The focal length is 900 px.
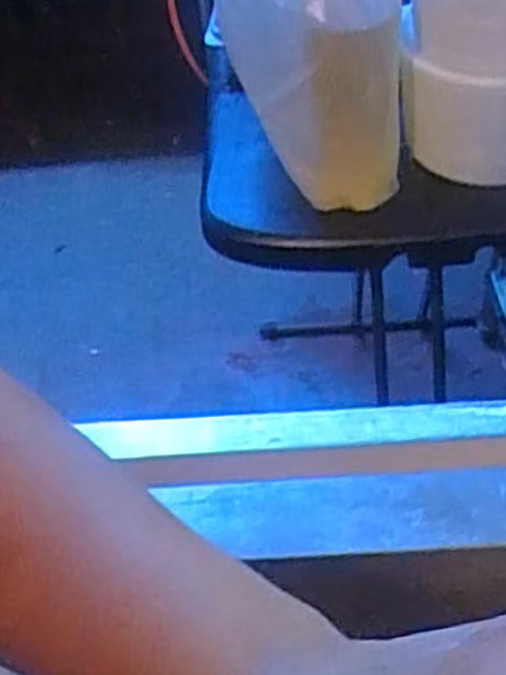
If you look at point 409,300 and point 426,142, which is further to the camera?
point 409,300

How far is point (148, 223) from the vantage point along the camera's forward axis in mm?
1967

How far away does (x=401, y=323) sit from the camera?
1.701 meters

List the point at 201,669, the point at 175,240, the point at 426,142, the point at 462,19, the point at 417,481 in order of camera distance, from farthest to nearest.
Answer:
the point at 175,240, the point at 426,142, the point at 462,19, the point at 417,481, the point at 201,669

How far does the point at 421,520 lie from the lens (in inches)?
19.65

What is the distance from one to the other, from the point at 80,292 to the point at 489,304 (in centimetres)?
90.3

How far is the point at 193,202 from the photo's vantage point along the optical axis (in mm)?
1878

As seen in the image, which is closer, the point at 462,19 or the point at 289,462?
the point at 289,462

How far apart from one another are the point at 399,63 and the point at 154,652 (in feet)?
2.344

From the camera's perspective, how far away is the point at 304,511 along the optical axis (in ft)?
1.672

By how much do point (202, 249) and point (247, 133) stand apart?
835mm

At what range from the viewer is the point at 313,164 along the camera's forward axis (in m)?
0.937

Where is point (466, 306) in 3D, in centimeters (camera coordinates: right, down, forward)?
(38.7, -5.7, 162.2)

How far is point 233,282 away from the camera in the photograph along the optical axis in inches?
72.86

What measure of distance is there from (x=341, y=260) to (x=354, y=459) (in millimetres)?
443

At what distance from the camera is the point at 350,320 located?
1714 millimetres

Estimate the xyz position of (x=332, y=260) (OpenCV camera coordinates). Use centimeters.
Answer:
(8.2, -8.0, 92.7)

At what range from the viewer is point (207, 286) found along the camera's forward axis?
73.73 inches

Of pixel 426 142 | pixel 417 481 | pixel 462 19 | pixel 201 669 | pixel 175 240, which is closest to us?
pixel 201 669

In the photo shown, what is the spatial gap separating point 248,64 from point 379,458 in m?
0.541

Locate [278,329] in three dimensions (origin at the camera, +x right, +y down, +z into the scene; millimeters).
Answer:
(51, -16, 1792)

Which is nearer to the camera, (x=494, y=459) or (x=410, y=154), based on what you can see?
(x=494, y=459)

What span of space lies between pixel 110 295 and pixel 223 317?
0.274 meters
